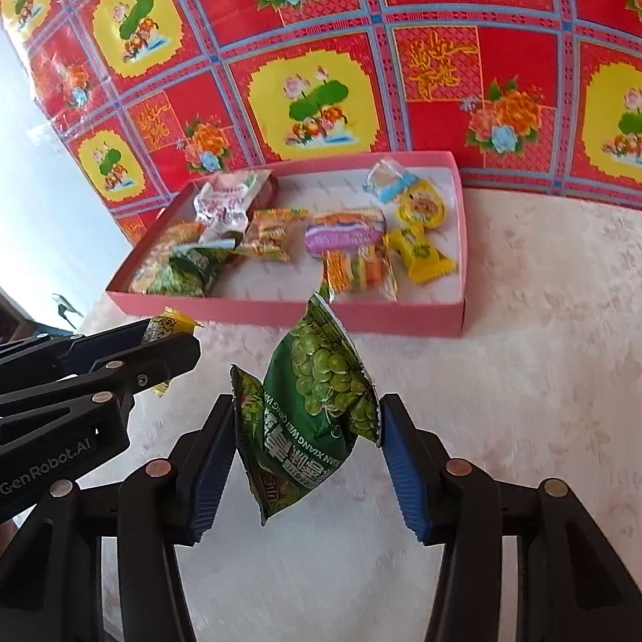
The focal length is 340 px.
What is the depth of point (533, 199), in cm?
23.9
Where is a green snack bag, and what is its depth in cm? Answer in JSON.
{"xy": [299, 423], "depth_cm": 10.3}
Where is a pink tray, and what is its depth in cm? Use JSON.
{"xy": [410, 315], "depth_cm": 17.4}
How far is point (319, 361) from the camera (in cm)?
10.9
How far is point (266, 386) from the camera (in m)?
0.109
